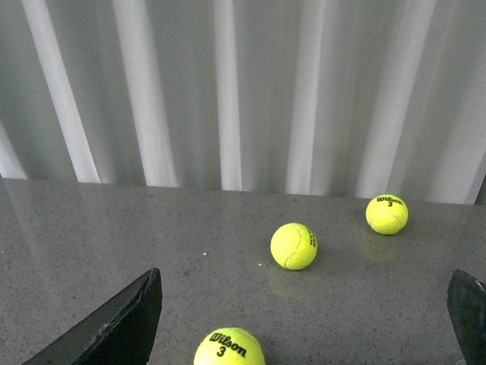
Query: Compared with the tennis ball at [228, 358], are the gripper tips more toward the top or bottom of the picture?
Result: The gripper tips are closer to the top edge than the tennis ball at [228, 358].
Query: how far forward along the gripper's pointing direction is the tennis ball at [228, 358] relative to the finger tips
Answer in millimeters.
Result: About 130 mm along the axis.
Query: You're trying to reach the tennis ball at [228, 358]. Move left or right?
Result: Left, as far as I can tell.
